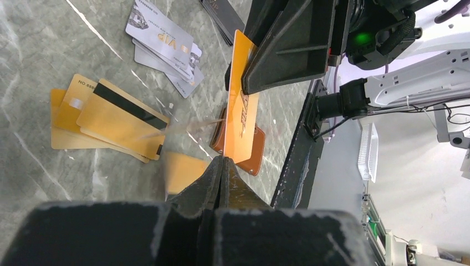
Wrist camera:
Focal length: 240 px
camera range to the gold card at x=116, y=119:
243 millimeters.
grip width for the gold card at x=116, y=119:
55 millimeters.
length of the gold card at x=116, y=119:
87 millimeters.
